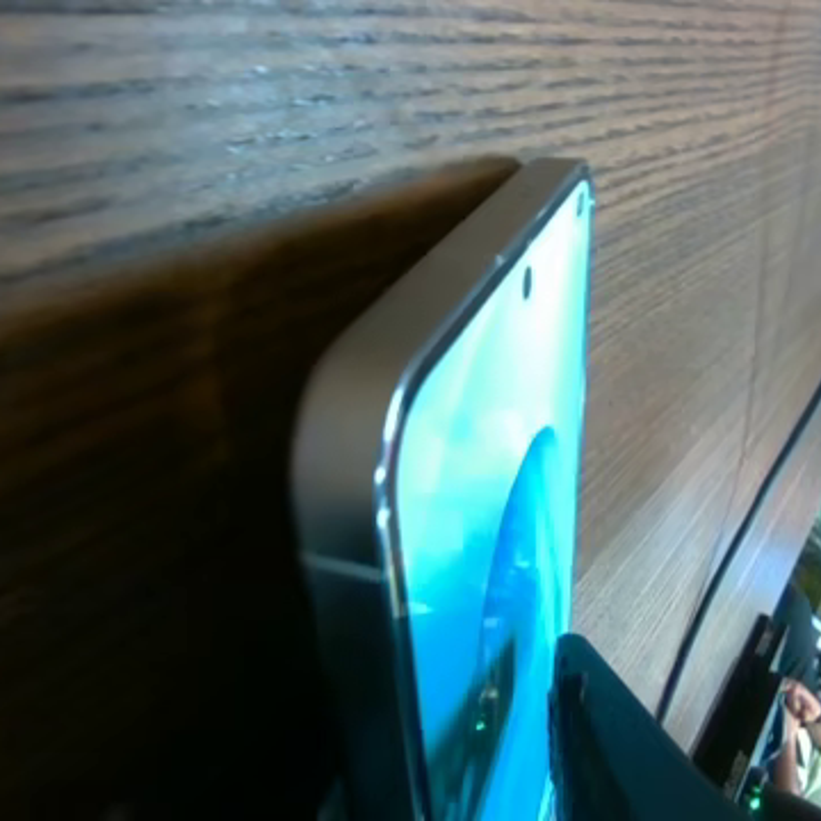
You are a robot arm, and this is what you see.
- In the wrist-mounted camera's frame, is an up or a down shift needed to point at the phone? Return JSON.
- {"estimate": "up"}
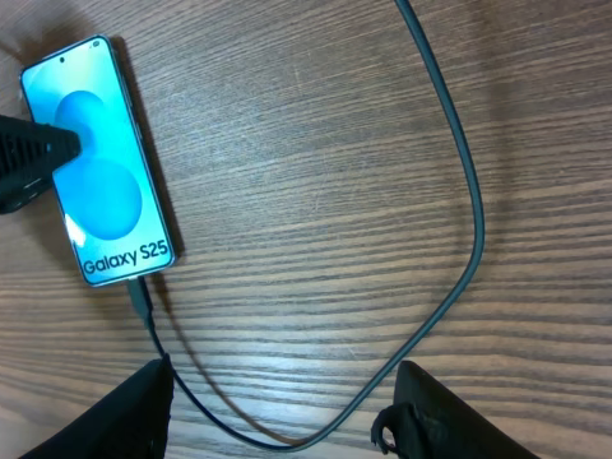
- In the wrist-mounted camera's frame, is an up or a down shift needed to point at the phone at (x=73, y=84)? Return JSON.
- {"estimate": "up"}
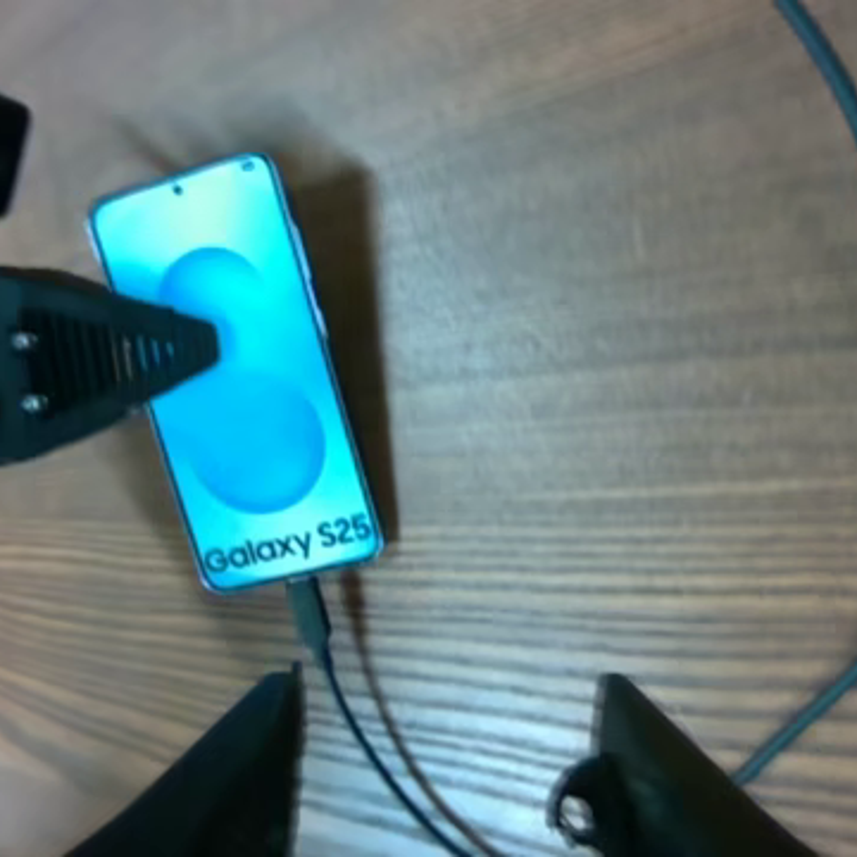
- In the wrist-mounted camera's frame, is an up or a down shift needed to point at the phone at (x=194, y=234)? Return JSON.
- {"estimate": "up"}
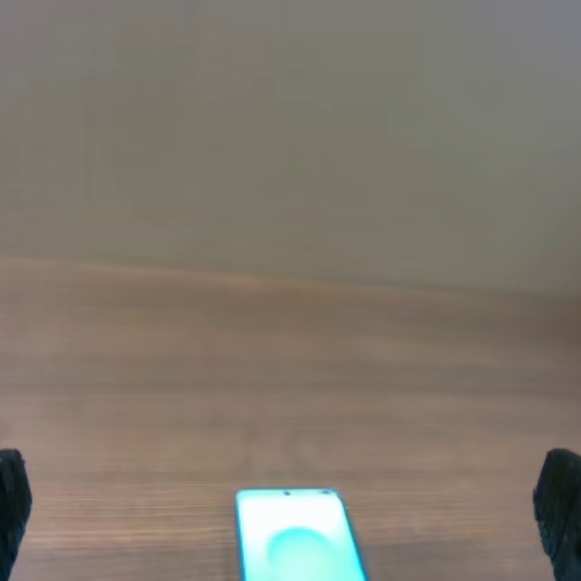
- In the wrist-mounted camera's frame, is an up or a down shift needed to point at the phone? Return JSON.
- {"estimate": "down"}
